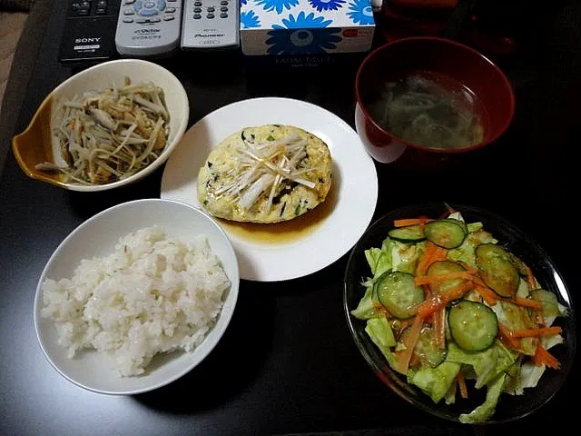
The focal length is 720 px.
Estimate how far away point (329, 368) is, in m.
0.520
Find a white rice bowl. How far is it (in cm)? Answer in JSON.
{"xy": [136, 297], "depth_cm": 50.9}
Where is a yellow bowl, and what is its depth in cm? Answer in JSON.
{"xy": [88, 81], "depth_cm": 61.4}
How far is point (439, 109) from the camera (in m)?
0.579
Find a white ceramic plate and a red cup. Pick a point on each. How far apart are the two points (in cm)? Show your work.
White ceramic plate: pixel (309, 228), depth ~ 57.1 cm
Red cup: pixel (437, 65), depth ~ 58.6 cm
Offset across the image ~ 16.9 cm
Depth offset = 58.6 - 57.1 = 1.5 cm
Distance = sqrt(offset across the image**2 + depth offset**2) = sqrt(16.9**2 + 1.5**2) = 17.0 cm
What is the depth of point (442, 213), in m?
0.555
